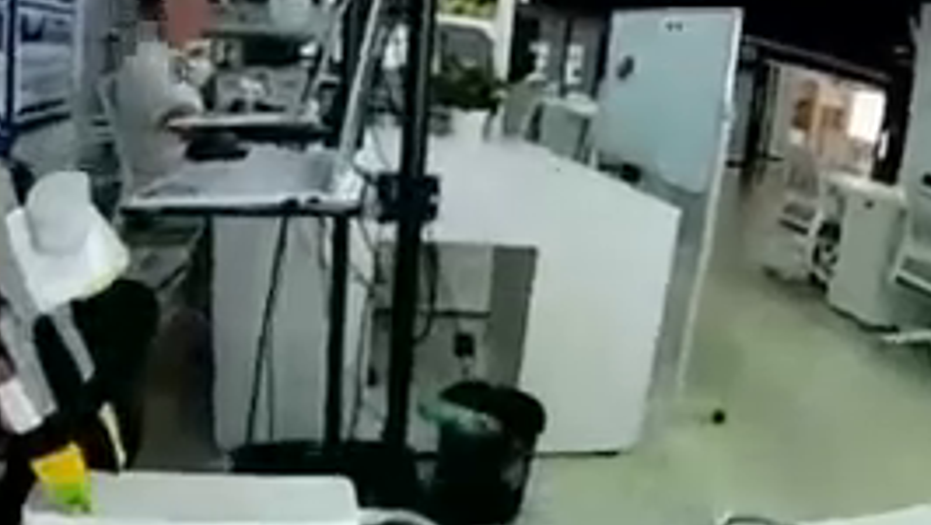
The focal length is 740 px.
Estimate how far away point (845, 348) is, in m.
3.33
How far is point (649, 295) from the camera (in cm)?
195.9
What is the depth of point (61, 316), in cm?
44.7
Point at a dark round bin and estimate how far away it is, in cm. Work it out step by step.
Position in the image: (491, 439)
Opposite edges: (438, 453), (529, 465)
Apparent size = sqrt((529 - 438)^2 + (465 - 453)^2) = 92 px
Actual size ≈ 21.4 cm
Depth = focal length * actual size / apparent size = 740 * 21.4 / 92 = 172.1 cm
